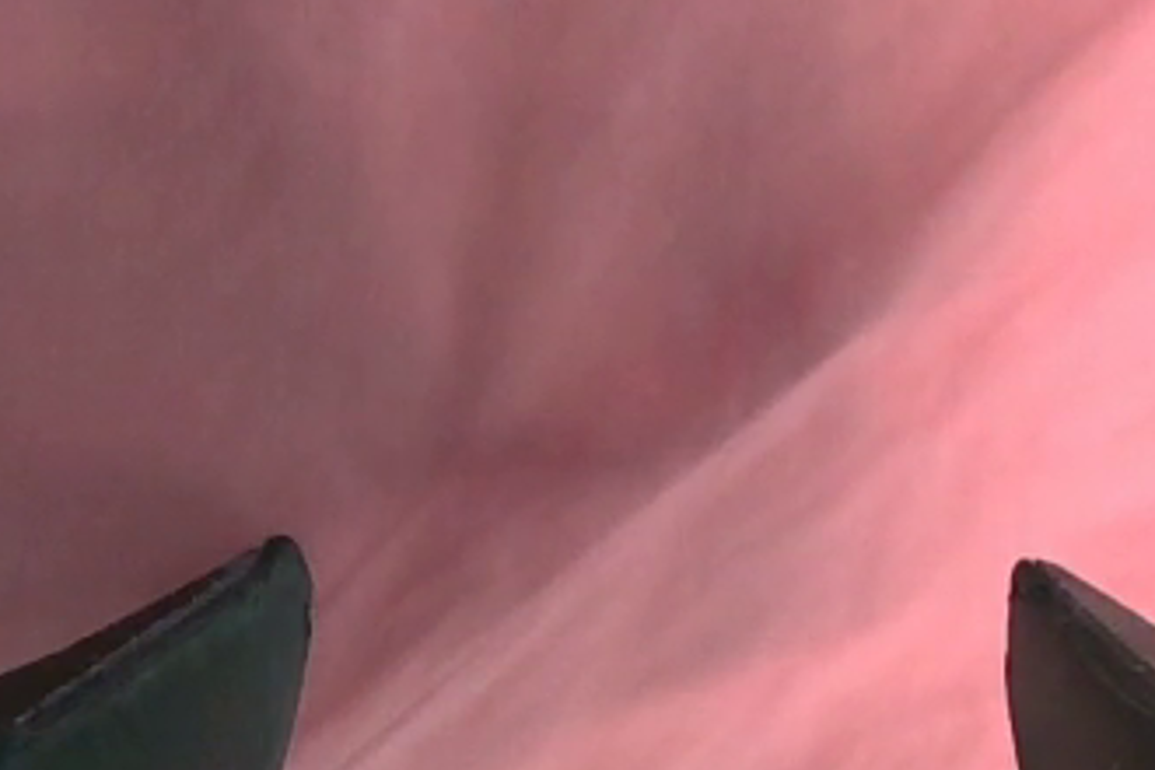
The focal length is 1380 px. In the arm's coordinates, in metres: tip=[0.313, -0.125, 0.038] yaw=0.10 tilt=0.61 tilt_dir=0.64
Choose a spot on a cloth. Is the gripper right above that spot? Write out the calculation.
Cloth: pixel (691, 117)
Spot straight below the gripper: (543, 458)
Error right in the image ~ 0.020 m
Error up in the image ~ 0.040 m
Image right, in the arm's axes = (cos(yaw), sin(yaw)) = (cos(0.10), sin(0.10)) = (0.995, 0.100)
Image up, in the arm's axes = (-sin(yaw), cos(yaw)) = (-0.100, 0.995)
Move = error right * image right + error up * image up = 0.020 * (0.995, 0.100) + 0.040 * (-0.100, 0.995) = (0.016, 0.042) m
Goal = tip + move = (0.313, -0.125) + (0.016, 0.042) = (0.329, -0.083) m
Length of the move = sqrt(0.016**2 + 0.042**2) = 0.045 m
Lined up (within 0.02 m)? 0.045 >= 0.02, so no
